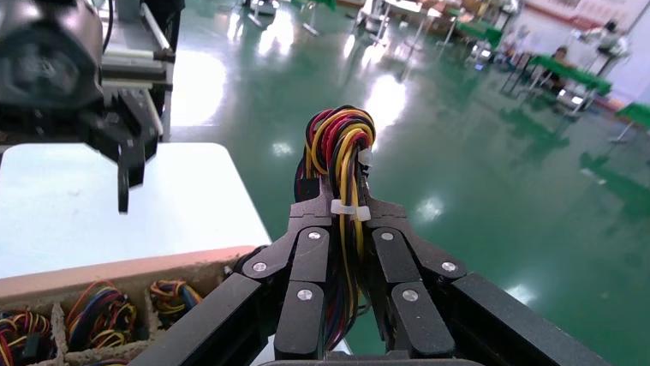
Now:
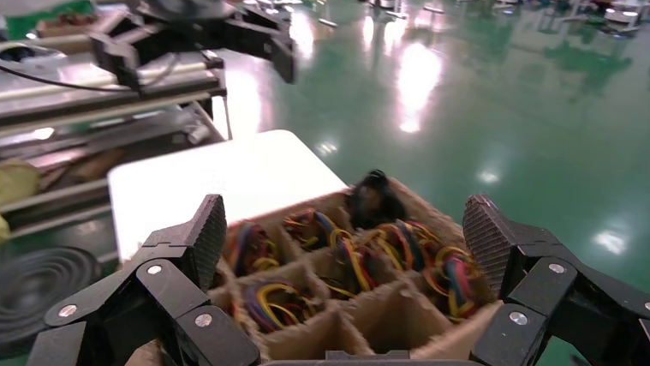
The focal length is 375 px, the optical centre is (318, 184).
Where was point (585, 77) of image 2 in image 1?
[528, 146]
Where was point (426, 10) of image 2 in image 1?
[406, 44]
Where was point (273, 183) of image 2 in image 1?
[187, 204]
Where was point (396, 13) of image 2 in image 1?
[378, 38]
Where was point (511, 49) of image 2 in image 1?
[473, 102]
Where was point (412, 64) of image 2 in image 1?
[379, 95]
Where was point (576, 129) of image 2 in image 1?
[508, 195]
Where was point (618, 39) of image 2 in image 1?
[563, 121]
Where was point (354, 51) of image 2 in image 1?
[329, 65]
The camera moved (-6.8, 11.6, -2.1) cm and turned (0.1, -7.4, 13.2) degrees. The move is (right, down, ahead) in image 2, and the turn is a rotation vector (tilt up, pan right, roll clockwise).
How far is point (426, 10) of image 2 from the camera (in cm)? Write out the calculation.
In image 1: (406, 44)
Lens distortion: small
Without the rotation = (406, 44) rotated by (-0.1, 7.4, -13.2) degrees = (422, 17)
Parallax in y = 17 − 10 = 7 px, too small to triangulate
Depth ≈ 566.8 cm
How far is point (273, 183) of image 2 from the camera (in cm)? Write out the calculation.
In image 1: (187, 204)
Lens distortion: small
Without the rotation = (187, 204) rotated by (-0.1, 7.4, -13.2) degrees = (247, 227)
Parallax in y = 227 − 183 = 44 px
Pixels from centre = 227 − 184 = 43 px
Depth = (focal length × move down − pixels from centre × move ahead) ÷ parallax = (375 × 11.6 − 43 × (-2.1)) ÷ 44 = (4350 − (-90.3)) ÷ 44 = 4440.3 ÷ 44 = 100.9 cm
